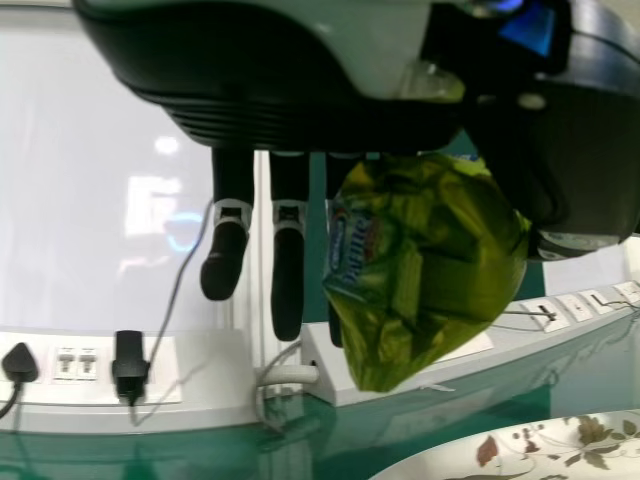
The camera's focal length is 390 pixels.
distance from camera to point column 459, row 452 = 0.207 meters
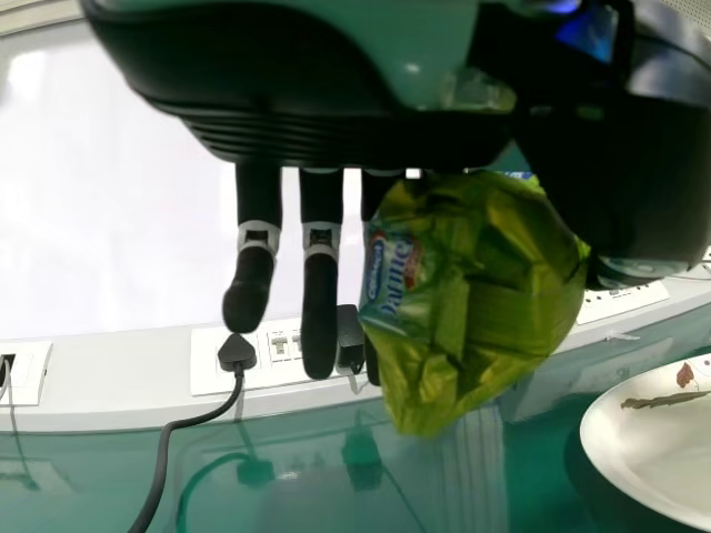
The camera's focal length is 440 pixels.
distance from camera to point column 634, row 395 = 0.240 meters
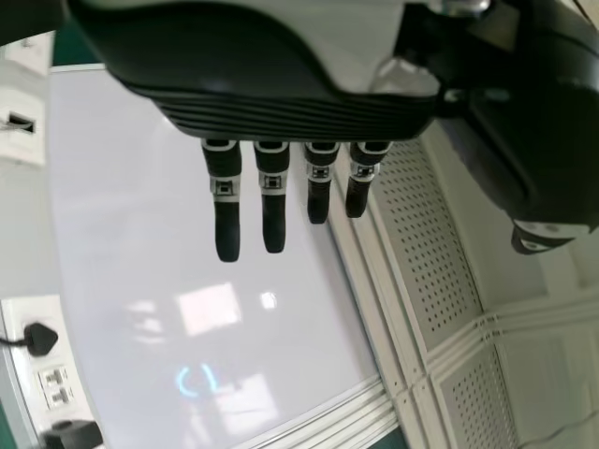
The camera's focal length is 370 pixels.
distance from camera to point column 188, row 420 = 0.389 meters
